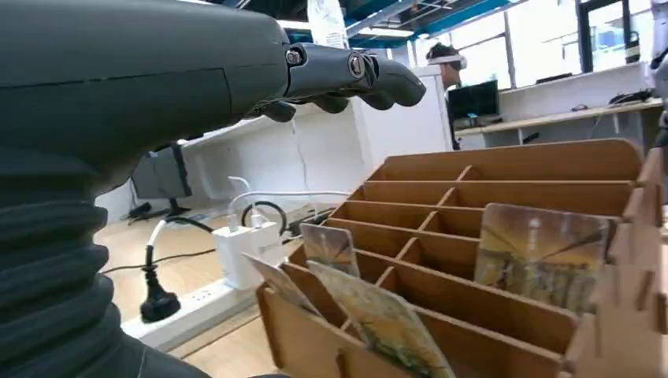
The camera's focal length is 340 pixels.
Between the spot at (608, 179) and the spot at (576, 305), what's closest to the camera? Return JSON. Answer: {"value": "spot at (576, 305)"}
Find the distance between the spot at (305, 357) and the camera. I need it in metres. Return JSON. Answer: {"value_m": 0.229}
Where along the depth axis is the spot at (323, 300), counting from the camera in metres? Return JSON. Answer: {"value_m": 0.218}
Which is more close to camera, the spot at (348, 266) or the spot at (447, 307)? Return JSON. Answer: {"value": "spot at (447, 307)"}
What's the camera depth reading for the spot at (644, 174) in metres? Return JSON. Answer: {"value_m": 0.159}
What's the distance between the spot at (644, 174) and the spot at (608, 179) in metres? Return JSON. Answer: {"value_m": 0.026}
